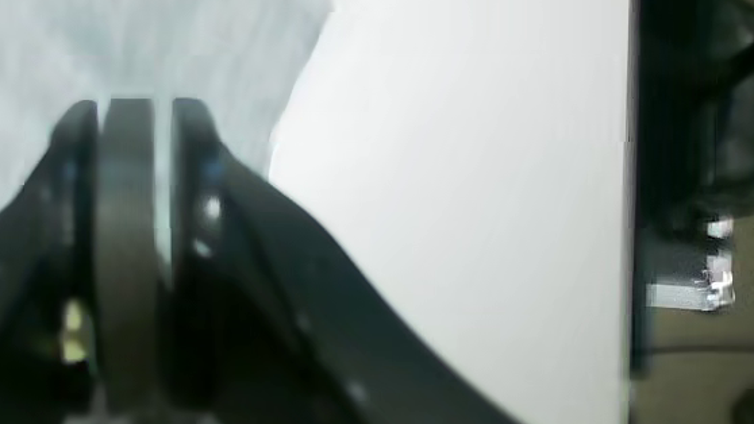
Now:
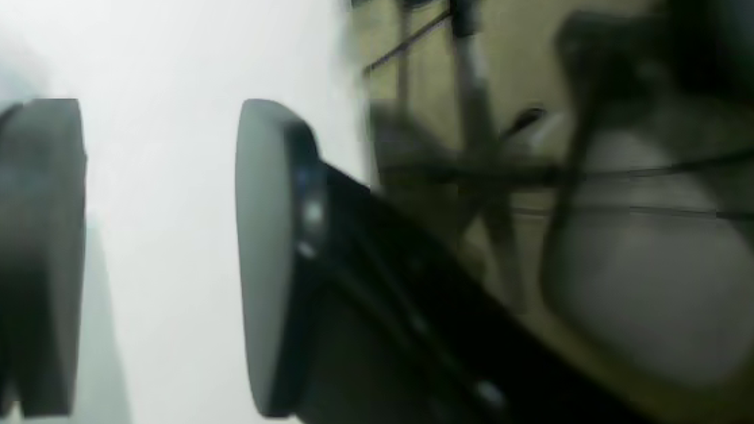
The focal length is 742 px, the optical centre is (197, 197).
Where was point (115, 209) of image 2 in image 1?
out of view
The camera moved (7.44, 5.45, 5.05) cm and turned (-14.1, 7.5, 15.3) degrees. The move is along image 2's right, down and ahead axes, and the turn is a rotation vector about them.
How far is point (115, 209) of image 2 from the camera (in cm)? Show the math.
In image 1: out of view, so can't triangulate
Depth by eye: about 21.7 cm
